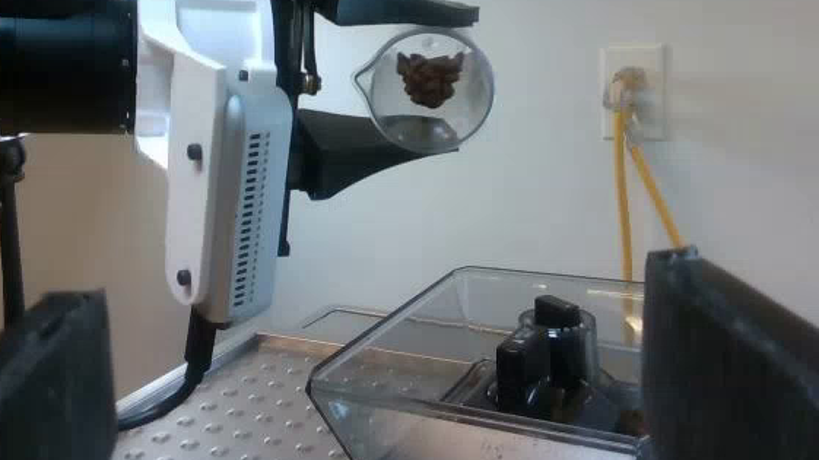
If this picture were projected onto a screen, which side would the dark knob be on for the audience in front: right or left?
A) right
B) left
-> A) right
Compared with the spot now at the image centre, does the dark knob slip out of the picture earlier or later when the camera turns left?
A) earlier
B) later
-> A) earlier
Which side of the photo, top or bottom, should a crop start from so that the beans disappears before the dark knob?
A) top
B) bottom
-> A) top
